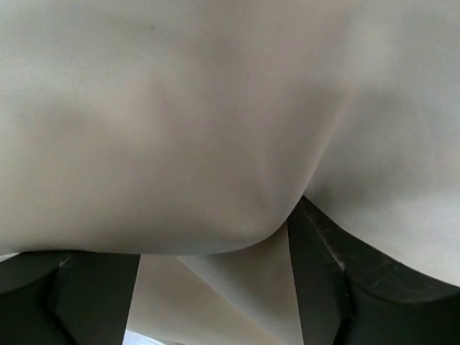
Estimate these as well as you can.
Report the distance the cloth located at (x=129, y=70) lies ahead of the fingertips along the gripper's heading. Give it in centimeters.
It's 1.6 cm.
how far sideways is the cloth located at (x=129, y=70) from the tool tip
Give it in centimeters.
It's 2.4 cm left.
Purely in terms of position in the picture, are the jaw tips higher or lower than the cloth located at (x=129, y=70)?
In the picture, the jaw tips appear lower than the cloth located at (x=129, y=70).
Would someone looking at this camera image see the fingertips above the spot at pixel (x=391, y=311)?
Yes.
